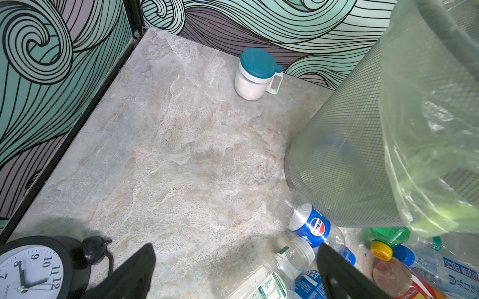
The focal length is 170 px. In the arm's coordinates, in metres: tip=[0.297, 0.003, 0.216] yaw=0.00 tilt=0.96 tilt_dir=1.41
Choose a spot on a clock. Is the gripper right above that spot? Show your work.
Clock: pixel (45, 266)
Where the gripper would land: (205, 248)
Offset right in the picture ≈ -0.195 m
Offset up in the picture ≈ -0.016 m
Picture right, in the arm's axes = (cos(yaw), sin(yaw)) = (cos(0.00), sin(0.00)) = (1.000, 0.000)
Picture up, in the arm's axes = (-sin(yaw), cos(yaw)) = (0.000, 1.000)
Move = offset right × picture right + offset up × picture up = -0.195 × (1.000, 0.000) + (-0.016) × (0.000, 1.000) = (-0.195, -0.016) m
Target = tip + move = (0.297, 0.003) + (-0.195, -0.016) = (0.102, -0.013) m
Distance to move = √((-0.195)² + (-0.016)²) = 0.196 m
Lined up (within 0.02 m)? 0.196 ≥ 0.02, so no
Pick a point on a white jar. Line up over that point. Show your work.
White jar: pixel (258, 69)
Where the gripper would land: (205, 248)
Offset right in the picture ≈ 0.086 m
Offset up in the picture ≈ 0.324 m
Picture right, in the arm's axes = (cos(yaw), sin(yaw)) = (cos(0.00), sin(0.00)) = (1.000, 0.000)
Picture up, in the arm's axes = (-sin(yaw), cos(yaw)) = (0.000, 1.000)
Move = offset right × picture right + offset up × picture up = 0.086 × (1.000, 0.000) + 0.324 × (0.000, 1.000) = (0.086, 0.324) m
Target = tip + move = (0.297, 0.003) + (0.086, 0.324) = (0.383, 0.327) m
Distance to move = √(0.086² + 0.324²) = 0.335 m
Lined up before moving (within 0.02 m)? 0.335 ≥ 0.02, so no
